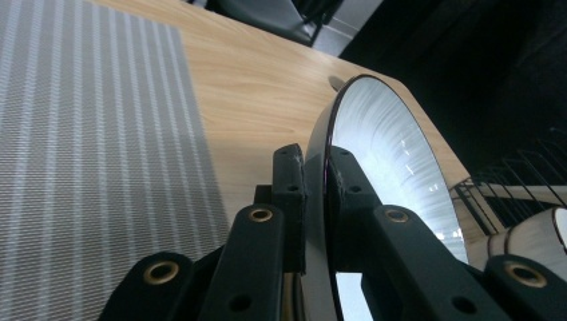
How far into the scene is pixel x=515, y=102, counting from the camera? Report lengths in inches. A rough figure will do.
approximately 44 inches
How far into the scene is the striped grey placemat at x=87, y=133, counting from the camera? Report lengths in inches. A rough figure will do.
approximately 8 inches
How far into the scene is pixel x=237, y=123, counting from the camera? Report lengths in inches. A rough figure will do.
approximately 11 inches
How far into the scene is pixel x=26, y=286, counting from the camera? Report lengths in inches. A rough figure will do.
approximately 5 inches
